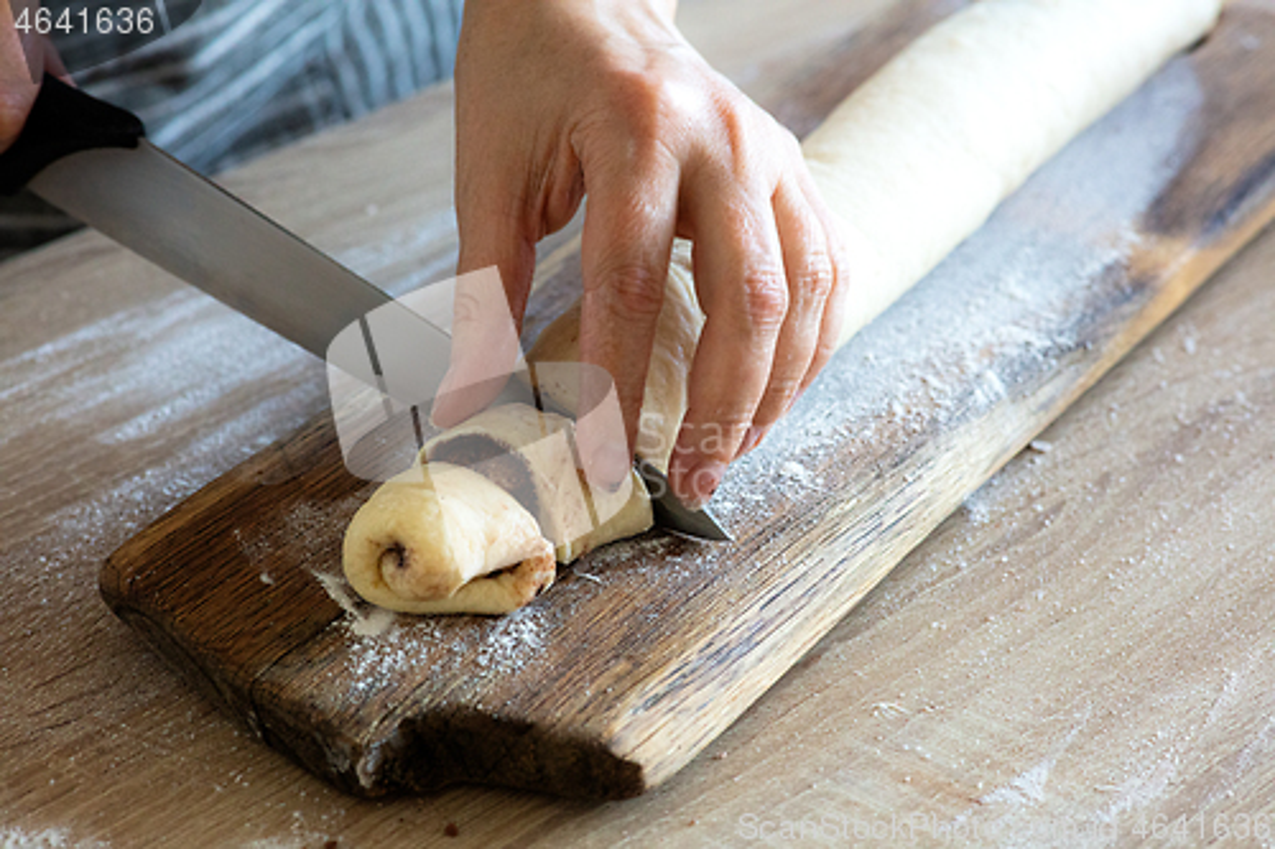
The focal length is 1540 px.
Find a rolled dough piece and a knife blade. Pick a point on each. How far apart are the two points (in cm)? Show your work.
Rolled dough piece: at (544, 478), depth ~ 35.8 cm
Knife blade: at (256, 266), depth ~ 38.2 cm
Gap across the image ~ 8.9 cm
Depth gap = 38.2 - 35.8 = 2.4 cm
Total distance = sqrt(gap across the image**2 + depth gap**2) = sqrt(8.9**2 + 2.4**2) = 9.2 cm
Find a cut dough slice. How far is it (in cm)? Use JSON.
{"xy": [447, 546], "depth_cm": 33.4}
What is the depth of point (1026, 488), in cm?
40.9
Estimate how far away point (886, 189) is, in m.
0.446
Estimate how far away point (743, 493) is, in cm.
38.6
